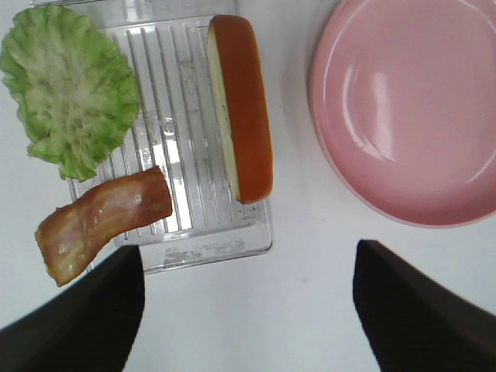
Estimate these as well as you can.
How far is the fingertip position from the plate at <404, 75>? The plate at <404, 75> sits 10 inches from the gripper's fingertips.
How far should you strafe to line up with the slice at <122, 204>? Laterally, the slice at <122, 204> lies away from the gripper tips by 4 inches to the left.
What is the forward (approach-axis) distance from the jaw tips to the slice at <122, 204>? For the fingertips to be even with the slice at <122, 204>, the arm must advance 7 inches.
